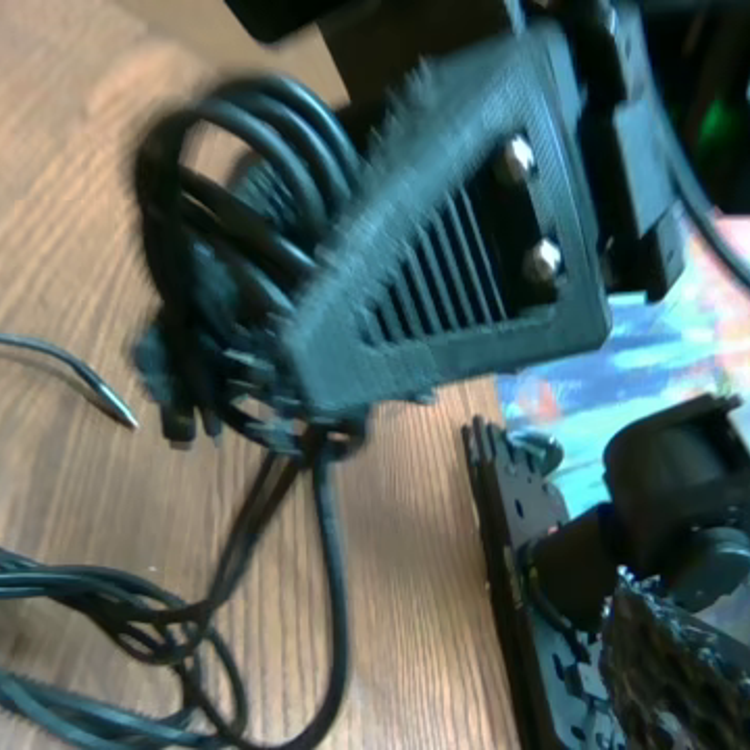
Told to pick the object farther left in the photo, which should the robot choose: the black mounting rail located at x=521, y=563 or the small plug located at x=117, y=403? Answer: the small plug
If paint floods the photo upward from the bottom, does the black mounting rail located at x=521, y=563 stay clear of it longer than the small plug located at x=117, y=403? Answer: no
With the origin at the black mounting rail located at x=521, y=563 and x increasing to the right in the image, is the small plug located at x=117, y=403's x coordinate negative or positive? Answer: negative
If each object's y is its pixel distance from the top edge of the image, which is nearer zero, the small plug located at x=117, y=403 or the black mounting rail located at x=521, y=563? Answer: the small plug
